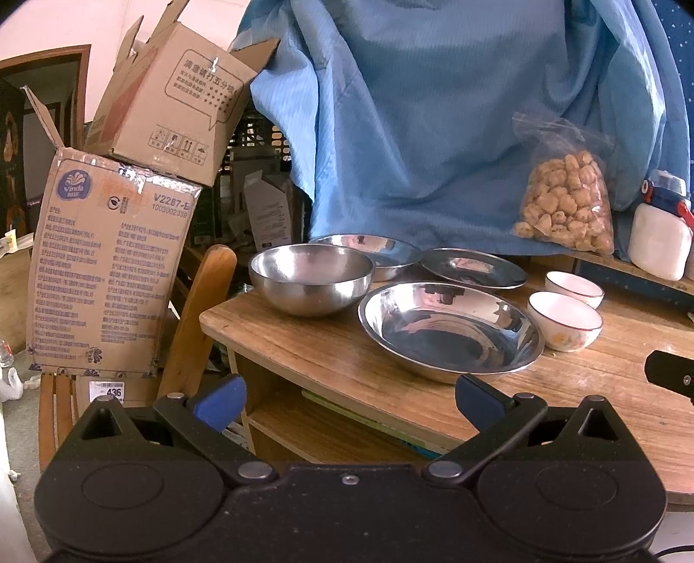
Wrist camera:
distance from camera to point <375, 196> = 53.7 centimeters.
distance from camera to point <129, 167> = 29.9 centimeters.
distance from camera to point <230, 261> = 40.3 centimeters.
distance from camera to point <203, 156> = 38.4 centimeters.
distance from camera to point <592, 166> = 35.2 centimeters.
